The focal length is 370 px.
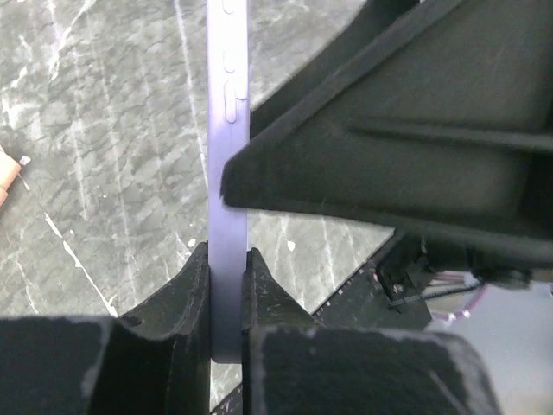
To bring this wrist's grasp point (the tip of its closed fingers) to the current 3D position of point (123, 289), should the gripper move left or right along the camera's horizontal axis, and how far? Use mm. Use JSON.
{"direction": "left", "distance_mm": 105}

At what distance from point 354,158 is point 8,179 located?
23.8 cm

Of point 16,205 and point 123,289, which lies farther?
point 123,289

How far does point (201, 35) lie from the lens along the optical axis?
34.4cm

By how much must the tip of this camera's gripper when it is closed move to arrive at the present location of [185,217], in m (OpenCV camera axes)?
(-0.062, -0.010, 0.173)

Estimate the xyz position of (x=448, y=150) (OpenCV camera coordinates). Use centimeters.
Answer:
(4.1, -1.4, 9.3)

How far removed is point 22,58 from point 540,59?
310 mm

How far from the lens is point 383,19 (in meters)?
0.165

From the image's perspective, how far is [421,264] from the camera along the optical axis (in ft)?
1.549

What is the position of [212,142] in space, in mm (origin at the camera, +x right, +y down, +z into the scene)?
(-19, -19, 110)

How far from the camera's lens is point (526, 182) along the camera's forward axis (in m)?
0.094

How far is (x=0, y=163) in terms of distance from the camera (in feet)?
0.740

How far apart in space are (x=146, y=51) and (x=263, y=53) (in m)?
0.121

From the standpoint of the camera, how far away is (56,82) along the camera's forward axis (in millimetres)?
271

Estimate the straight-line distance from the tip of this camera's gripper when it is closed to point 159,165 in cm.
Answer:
19.1

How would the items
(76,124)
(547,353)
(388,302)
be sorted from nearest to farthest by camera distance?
(76,124) → (388,302) → (547,353)

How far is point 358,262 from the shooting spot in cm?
43.1

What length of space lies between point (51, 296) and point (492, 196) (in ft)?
0.917

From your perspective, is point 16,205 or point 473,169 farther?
point 16,205

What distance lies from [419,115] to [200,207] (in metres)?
0.261

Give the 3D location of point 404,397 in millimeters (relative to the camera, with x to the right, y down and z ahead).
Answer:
(11, 16, 31)

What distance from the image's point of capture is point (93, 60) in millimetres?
288

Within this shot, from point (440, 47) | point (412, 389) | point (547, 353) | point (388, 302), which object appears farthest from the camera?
point (547, 353)

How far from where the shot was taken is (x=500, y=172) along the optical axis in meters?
0.094

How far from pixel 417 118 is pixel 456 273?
0.422 metres

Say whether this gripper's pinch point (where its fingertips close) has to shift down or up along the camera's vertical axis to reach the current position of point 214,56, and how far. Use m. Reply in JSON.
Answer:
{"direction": "up", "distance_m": 0.062}
